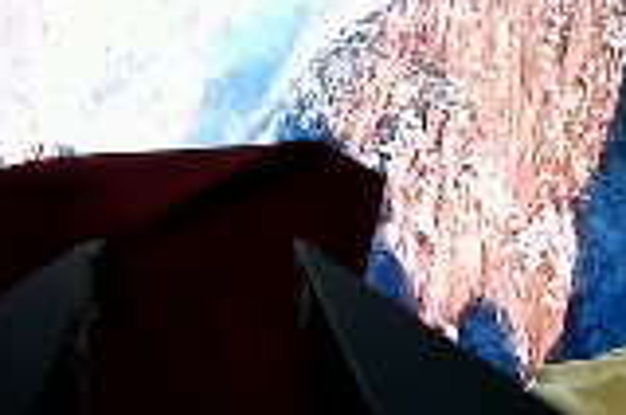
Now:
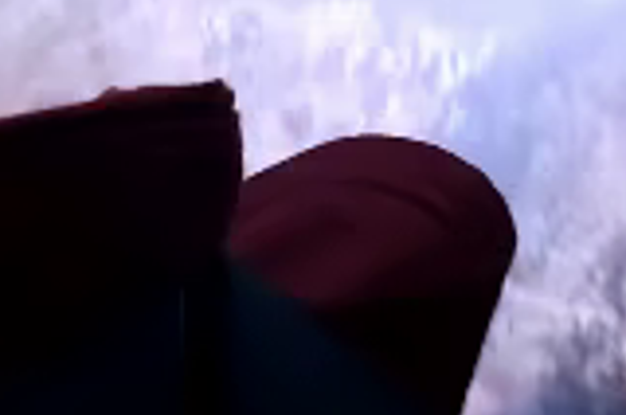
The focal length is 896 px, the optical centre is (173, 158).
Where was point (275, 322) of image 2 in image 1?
on the gripper
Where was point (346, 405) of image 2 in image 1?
on the gripper
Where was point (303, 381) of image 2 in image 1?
on the gripper
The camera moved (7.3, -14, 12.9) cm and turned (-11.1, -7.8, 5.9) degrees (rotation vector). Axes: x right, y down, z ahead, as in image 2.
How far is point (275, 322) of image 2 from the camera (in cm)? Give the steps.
In image 1: it moves with the camera, so can't triangulate
Depth ≈ 12.7 cm
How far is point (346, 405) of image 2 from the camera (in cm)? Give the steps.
In image 1: it moves with the camera, so can't triangulate
Depth ≈ 10.5 cm
